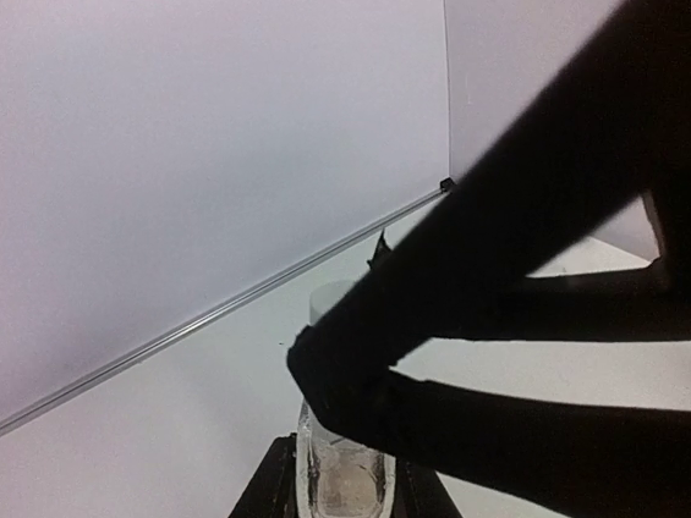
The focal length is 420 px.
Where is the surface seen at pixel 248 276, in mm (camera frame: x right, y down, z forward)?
(-142, 27, 604)

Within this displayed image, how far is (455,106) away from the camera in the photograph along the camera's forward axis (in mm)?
743

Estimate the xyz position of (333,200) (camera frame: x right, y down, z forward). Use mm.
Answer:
(-19, -92, 655)

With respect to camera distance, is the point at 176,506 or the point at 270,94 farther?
the point at 270,94

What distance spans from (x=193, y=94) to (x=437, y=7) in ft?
1.536

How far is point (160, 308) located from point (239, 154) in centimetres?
23.4

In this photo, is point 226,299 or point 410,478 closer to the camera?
point 410,478

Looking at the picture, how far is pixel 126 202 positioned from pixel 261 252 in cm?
21.3

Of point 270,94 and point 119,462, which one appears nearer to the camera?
point 119,462

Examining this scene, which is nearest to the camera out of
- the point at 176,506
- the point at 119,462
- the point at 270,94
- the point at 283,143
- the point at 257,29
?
the point at 176,506

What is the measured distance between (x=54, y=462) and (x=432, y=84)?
811 mm

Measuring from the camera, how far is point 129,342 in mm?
513

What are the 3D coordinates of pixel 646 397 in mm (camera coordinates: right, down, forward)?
(320, 152, 349)

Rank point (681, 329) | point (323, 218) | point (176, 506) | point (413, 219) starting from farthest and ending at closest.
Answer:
point (413, 219) > point (323, 218) > point (176, 506) > point (681, 329)

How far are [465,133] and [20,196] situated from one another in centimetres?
73.1

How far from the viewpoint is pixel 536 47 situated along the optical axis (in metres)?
0.562

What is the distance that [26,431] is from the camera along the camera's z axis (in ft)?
1.276

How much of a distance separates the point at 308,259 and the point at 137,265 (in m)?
0.265

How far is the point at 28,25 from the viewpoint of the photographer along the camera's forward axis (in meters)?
0.301

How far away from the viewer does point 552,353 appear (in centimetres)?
42.7

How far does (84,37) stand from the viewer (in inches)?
13.70

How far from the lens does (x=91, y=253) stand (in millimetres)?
442

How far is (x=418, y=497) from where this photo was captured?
65mm
